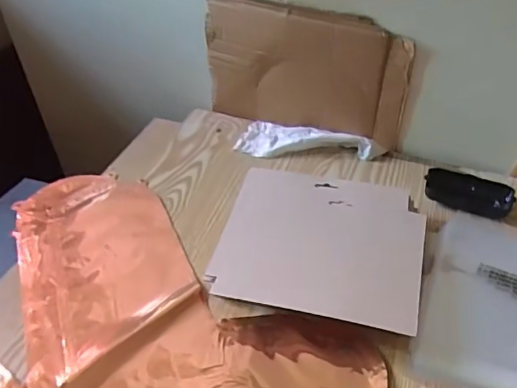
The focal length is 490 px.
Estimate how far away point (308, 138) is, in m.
0.67
